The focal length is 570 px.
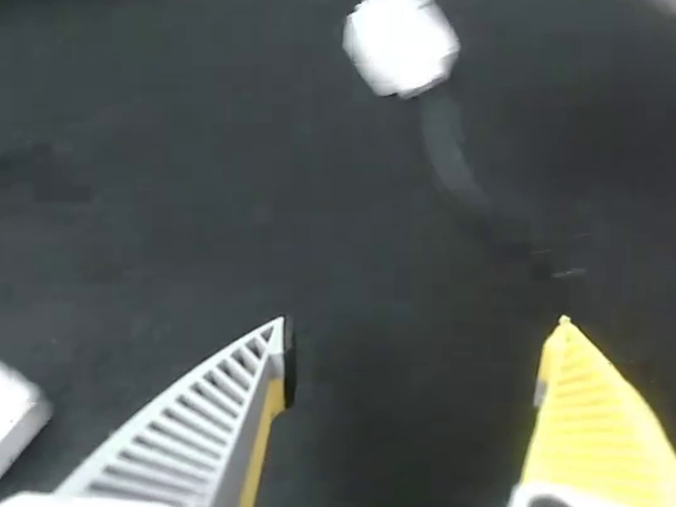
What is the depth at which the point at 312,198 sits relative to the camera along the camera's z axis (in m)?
0.247

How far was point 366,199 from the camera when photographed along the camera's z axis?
0.250 meters

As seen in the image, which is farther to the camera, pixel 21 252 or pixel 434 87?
pixel 434 87

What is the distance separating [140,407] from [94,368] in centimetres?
2.3

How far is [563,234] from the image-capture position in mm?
252

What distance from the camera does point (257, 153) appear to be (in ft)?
0.847

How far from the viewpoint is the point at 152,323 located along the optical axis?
20.7 centimetres

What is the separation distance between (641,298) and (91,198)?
232 mm

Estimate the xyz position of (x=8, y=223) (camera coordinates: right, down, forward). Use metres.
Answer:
(-0.132, -0.012, 0.223)

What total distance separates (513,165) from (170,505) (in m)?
0.235

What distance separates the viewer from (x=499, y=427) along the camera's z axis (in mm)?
202

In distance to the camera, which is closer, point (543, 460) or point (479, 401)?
point (543, 460)

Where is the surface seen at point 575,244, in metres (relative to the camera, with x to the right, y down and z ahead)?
(0.103, -0.004, 0.250)

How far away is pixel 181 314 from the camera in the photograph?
0.210 meters

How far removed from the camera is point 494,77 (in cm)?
30.6

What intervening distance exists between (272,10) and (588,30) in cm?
18.7

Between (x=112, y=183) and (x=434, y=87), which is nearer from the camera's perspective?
(x=112, y=183)

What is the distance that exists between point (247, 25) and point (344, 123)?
0.290 feet

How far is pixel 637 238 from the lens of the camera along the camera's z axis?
257mm

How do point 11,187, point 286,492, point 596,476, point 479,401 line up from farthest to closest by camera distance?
point 11,187 > point 479,401 > point 286,492 > point 596,476

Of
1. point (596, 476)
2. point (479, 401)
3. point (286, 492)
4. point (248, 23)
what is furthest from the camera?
point (248, 23)

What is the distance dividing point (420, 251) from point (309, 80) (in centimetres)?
11.3

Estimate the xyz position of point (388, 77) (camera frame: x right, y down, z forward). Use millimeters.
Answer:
(25, -89, 285)
